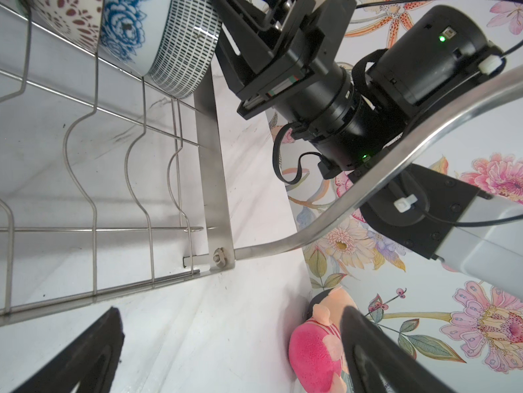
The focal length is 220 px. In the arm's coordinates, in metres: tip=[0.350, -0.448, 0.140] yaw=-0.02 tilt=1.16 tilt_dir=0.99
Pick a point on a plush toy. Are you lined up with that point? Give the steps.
Plush toy: at (313, 352)
Spot straight below the gripper: (96, 314)
Error right in the image ≈ 0.285 m
Error up in the image ≈ -0.055 m
Image right, in the arm's axes = (cos(yaw), sin(yaw)) = (cos(-0.02), sin(-0.02)) = (1.000, -0.020)
Image up, in the arm's axes = (-sin(yaw), cos(yaw)) = (0.020, 1.000)
Move = error right × image right + error up × image up = 0.285 × (1.000, -0.020) + (-0.055) × (0.020, 1.000) = (0.284, -0.061) m
Goal = tip + move = (0.350, -0.448) + (0.284, -0.061) = (0.634, -0.509) m
Length of the move = √(0.284² + (-0.061)²) = 0.290 m
Lined up (within 0.02 m)? 0.290 ≥ 0.02, so no
